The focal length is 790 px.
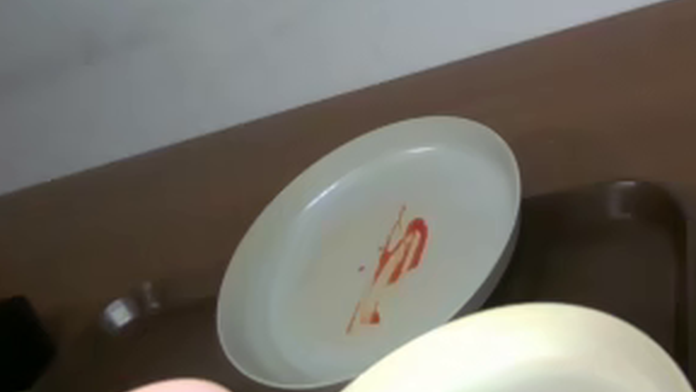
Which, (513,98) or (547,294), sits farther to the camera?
(513,98)

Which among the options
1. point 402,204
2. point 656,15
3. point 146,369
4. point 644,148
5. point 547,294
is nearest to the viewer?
point 547,294

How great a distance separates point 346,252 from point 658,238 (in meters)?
0.179

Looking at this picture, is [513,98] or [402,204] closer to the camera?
[402,204]

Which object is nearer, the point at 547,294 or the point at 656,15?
the point at 547,294

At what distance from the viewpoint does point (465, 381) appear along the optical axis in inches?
12.84

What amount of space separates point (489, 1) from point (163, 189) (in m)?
0.351

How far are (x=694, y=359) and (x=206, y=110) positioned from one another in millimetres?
613

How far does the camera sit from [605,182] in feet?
1.272

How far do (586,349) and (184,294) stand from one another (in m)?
0.320

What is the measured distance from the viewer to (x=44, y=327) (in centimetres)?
62.9

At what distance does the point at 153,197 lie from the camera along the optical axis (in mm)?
758

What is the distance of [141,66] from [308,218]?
39.7 centimetres

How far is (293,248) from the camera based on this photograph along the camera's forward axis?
487 millimetres

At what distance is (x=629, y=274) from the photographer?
1.149 ft

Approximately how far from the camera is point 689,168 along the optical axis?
39.1cm

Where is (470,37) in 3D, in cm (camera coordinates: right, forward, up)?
(10.5, 65.4, 13.5)

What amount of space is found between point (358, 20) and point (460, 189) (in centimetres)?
29.2

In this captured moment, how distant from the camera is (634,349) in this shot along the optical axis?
274 mm

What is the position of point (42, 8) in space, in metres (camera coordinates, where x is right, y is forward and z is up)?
(-0.305, 0.815, 0.190)

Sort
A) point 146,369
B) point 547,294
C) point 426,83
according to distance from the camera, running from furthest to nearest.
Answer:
1. point 426,83
2. point 146,369
3. point 547,294

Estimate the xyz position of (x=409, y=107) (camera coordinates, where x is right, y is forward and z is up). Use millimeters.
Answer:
(51, 633, 72)

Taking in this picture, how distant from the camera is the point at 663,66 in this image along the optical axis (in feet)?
1.596
